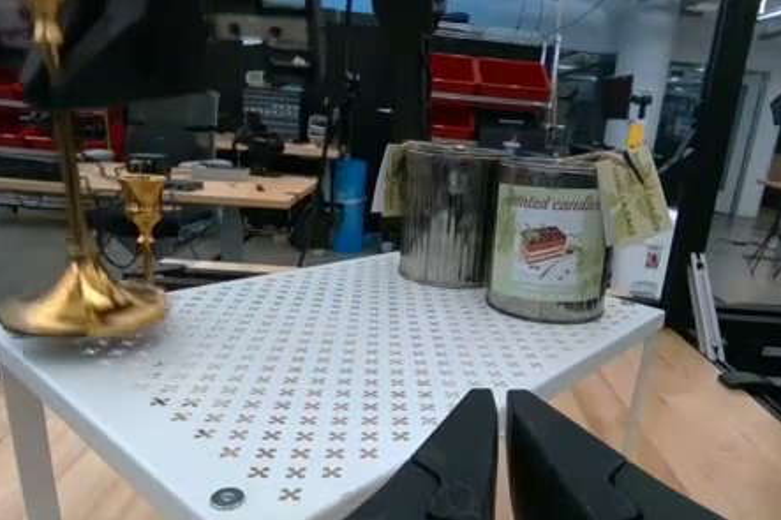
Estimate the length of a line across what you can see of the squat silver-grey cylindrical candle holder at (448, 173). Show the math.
True size ≈ 9.2 cm
Opposite edges: (437, 284), (454, 146)
Apparent size = √((454 − 437)² + (284 − 146)²) = 139 px
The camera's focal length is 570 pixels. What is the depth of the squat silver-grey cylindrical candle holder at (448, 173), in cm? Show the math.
Depth = focal length × true size / apparent size = 570 × 9.2 / 139 = 37.7 cm
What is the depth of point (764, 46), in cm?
379.1
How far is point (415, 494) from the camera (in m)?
0.066
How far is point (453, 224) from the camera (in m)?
0.380
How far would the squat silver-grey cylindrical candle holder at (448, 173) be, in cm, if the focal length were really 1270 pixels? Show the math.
Depth = focal length × true size / apparent size = 1270 × 9.2 / 139 = 84.1 cm
